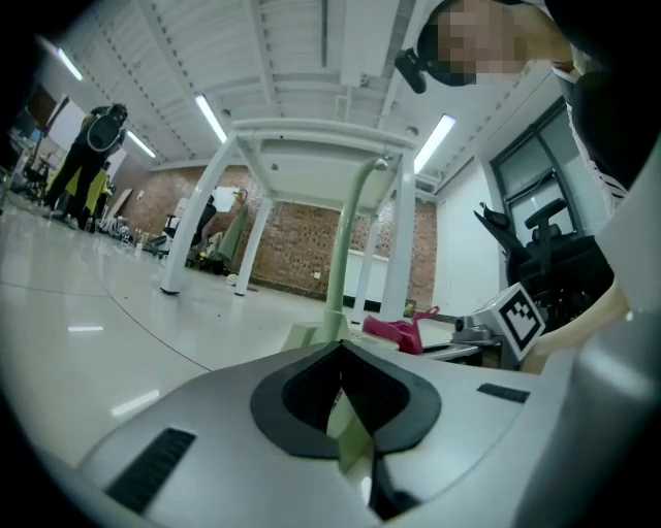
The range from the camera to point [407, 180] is 46.8 centimeters.
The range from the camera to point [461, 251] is 211.0 centimeters.
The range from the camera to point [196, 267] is 201.3 centimeters.
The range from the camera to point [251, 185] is 281.9 centimeters.
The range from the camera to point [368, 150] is 51.0 centimeters.
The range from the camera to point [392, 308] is 39.5 centimeters.
